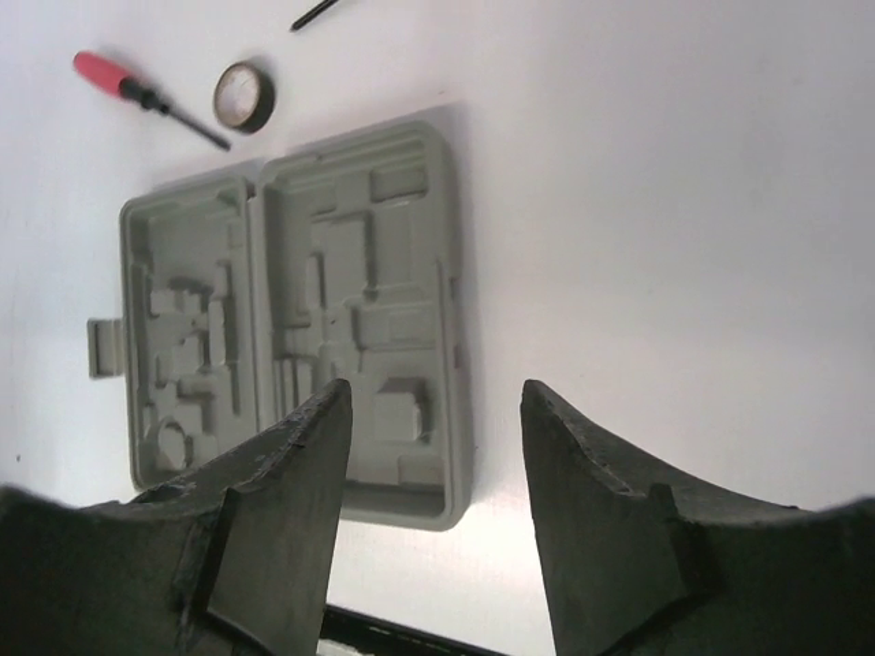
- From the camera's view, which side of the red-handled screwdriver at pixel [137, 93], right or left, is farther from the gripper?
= left
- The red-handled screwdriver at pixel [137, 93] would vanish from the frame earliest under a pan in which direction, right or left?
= right
